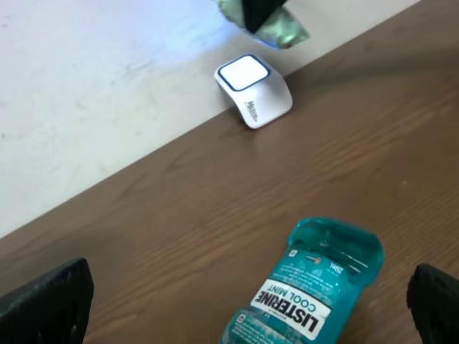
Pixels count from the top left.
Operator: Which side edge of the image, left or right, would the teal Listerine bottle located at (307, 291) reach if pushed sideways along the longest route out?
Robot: left
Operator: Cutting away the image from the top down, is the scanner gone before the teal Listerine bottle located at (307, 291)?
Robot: yes
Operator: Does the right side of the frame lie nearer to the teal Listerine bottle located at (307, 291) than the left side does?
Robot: yes
